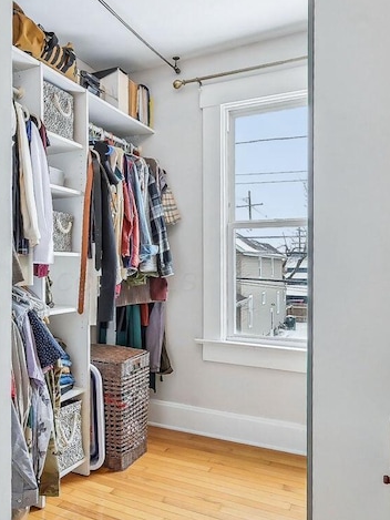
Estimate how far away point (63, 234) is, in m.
2.492
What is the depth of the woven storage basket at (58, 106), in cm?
240.6
